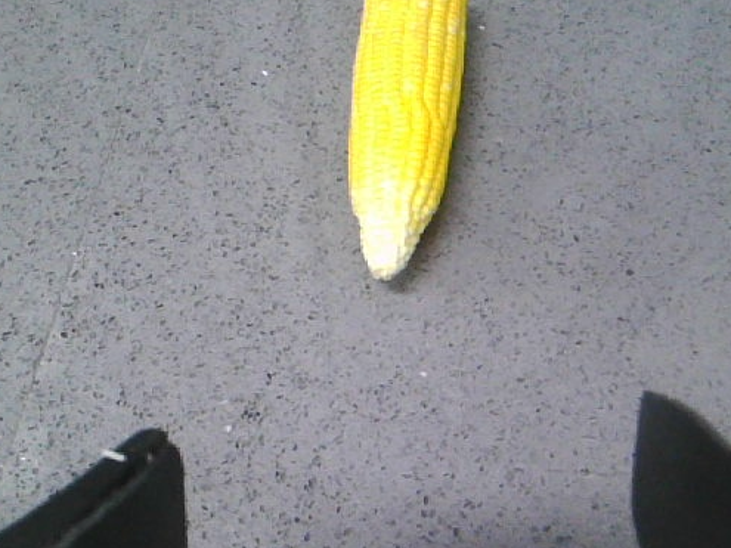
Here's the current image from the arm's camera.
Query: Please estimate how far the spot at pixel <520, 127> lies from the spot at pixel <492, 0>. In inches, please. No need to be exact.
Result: 4
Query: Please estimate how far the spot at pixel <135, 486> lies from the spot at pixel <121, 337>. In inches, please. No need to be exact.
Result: 8
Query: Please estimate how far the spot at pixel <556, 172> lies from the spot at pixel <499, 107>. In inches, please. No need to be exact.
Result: 2
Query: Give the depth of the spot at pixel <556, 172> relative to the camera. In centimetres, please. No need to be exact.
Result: 34
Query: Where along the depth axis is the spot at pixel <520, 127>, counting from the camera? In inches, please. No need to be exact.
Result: 14
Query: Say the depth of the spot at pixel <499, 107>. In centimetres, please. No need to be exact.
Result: 37
